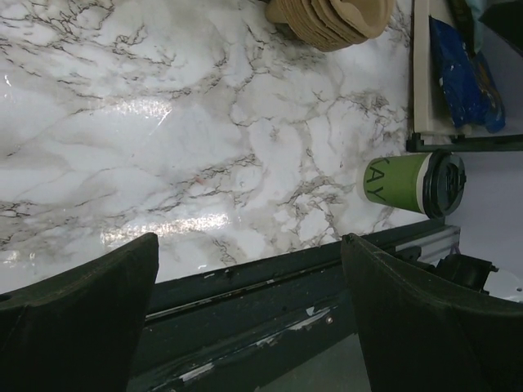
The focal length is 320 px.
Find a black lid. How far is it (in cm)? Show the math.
Position in the image: (445, 179)
Edges: (436, 217), (450, 152)
Size in pixels = √((450 − 436)² + (217 − 152)²) = 66 px
Real size ≈ 8.2 cm
Depth = focal length × real size / size in pixels = 320 × 8.2 / 66 = 39.8 cm
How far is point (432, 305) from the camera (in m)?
0.070
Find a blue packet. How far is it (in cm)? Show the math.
Position in the image: (472, 98)
Edges: (446, 24), (482, 125)
Size in pixels = √((482 − 446)² + (125 − 24)²) = 107 px
Real size ≈ 18.2 cm
Depth = focal length × real size / size in pixels = 320 × 18.2 / 107 = 54.4 cm
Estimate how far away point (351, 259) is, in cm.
13.3
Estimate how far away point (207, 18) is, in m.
0.290
